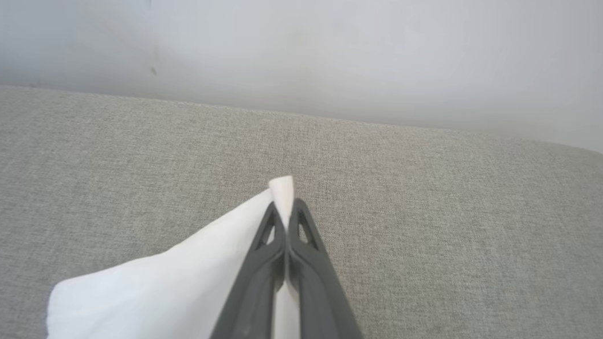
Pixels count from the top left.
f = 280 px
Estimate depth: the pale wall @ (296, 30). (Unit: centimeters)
29 centimeters
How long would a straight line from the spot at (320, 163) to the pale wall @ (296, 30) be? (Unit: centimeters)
17 centimeters
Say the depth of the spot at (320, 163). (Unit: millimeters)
179 millimeters
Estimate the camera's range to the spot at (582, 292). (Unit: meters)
0.15 meters
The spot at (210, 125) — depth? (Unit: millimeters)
193 millimeters
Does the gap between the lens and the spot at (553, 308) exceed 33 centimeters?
nope
